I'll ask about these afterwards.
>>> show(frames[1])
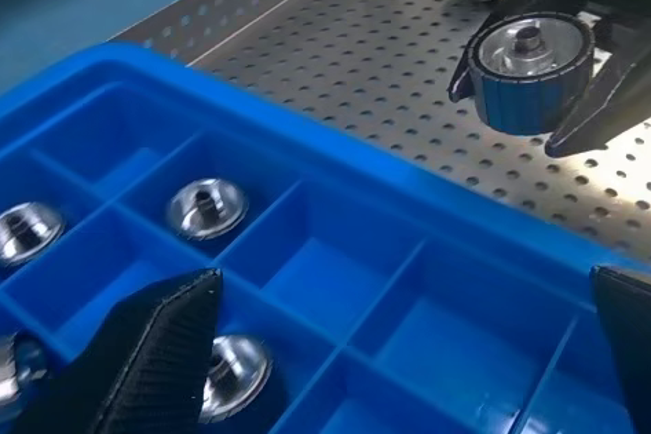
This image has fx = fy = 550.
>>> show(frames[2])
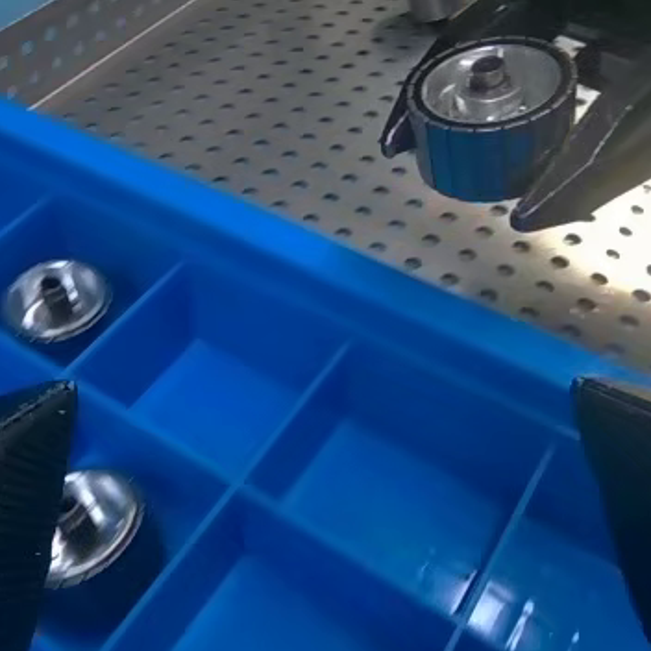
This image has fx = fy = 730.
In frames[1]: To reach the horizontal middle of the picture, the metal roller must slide left.
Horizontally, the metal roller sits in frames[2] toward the right.
